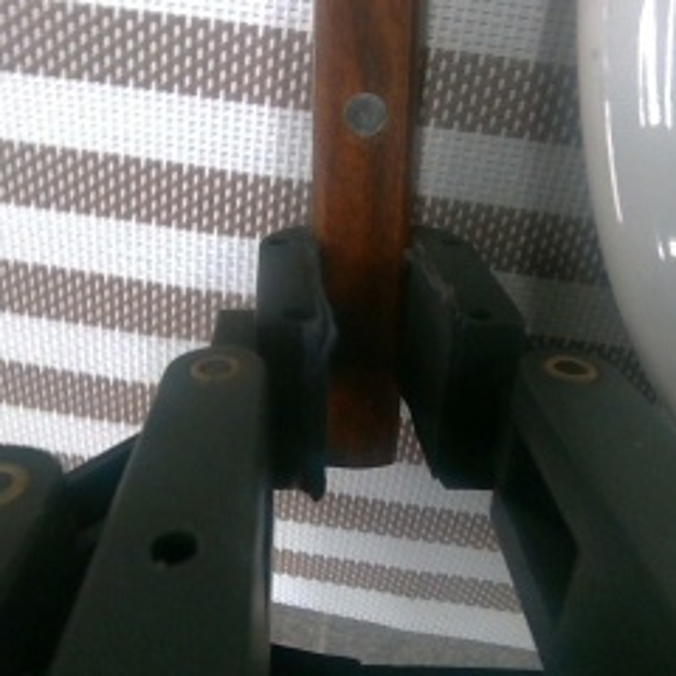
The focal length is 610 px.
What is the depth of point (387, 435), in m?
0.10
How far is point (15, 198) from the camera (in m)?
0.11
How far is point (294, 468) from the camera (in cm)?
8.5
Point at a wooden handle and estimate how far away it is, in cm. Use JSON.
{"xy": [364, 29], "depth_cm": 8.4}
